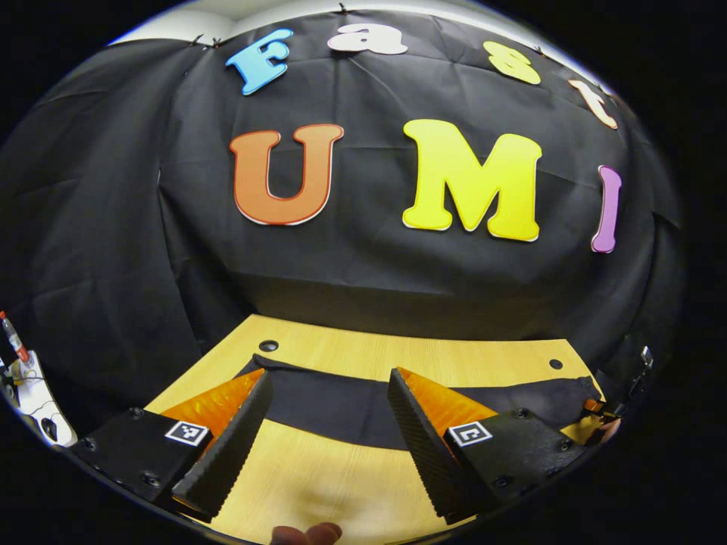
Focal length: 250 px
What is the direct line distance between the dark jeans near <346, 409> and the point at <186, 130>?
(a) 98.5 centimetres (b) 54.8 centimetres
(a)
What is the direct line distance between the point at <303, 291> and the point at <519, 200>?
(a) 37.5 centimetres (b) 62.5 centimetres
(b)
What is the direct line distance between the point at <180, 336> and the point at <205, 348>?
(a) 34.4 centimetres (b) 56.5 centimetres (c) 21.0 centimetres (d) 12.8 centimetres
(d)
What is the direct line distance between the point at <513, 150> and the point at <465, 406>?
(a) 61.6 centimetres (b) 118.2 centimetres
(a)
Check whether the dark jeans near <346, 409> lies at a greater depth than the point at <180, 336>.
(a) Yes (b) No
(b)
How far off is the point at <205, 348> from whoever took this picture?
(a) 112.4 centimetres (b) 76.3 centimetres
(b)
